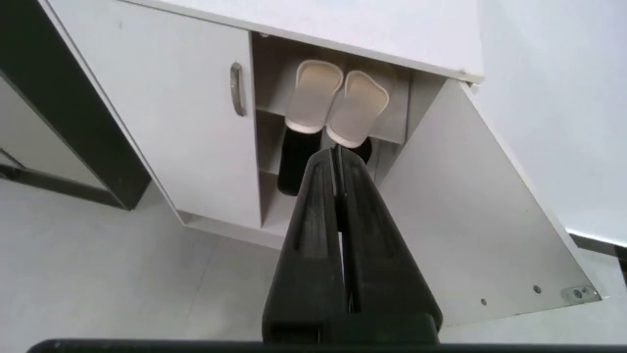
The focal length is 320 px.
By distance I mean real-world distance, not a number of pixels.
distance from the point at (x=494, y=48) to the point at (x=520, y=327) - 83.5 cm
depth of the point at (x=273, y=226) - 86.8 cm
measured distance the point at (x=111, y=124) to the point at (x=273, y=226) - 51.3 cm
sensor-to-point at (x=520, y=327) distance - 94.2 cm
